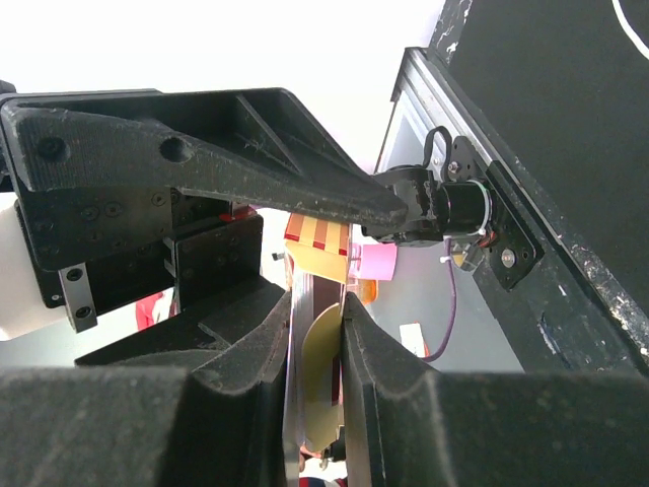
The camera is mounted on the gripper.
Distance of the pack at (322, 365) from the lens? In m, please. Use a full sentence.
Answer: The pack at (322, 365) is at a depth of 0.111 meters.
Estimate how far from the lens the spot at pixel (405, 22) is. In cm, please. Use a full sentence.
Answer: In this image, the depth of the spot at pixel (405, 22) is roughly 59.1 centimeters.
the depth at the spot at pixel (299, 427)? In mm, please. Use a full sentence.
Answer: The spot at pixel (299, 427) lies at roughly 108 millimeters from the camera.
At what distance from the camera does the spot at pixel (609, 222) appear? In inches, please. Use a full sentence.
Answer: The distance from the camera to the spot at pixel (609, 222) is 12.4 inches.
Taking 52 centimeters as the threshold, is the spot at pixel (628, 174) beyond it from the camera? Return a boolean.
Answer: false
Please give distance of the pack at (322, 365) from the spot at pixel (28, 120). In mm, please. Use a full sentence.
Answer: The pack at (322, 365) and the spot at pixel (28, 120) are 106 millimeters apart.
